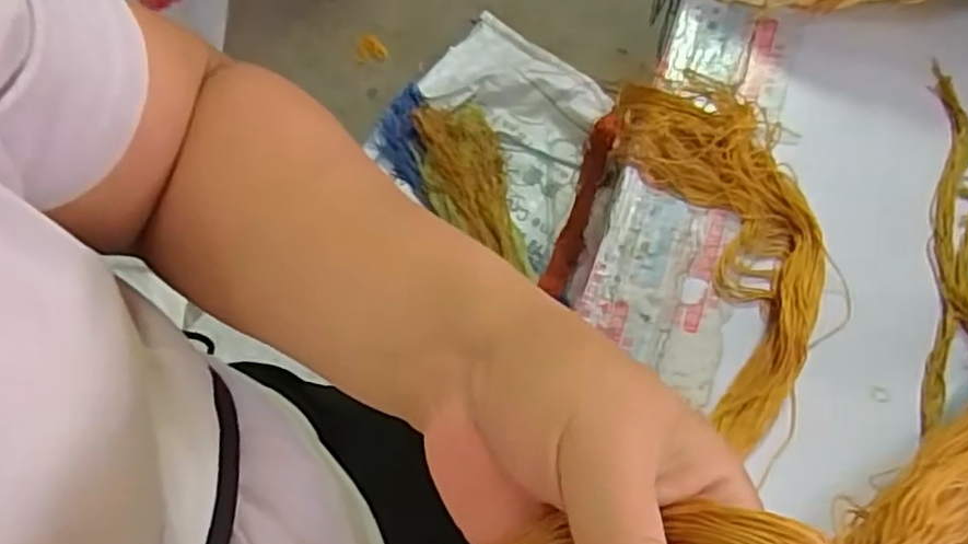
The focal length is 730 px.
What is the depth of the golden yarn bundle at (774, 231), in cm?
42.0
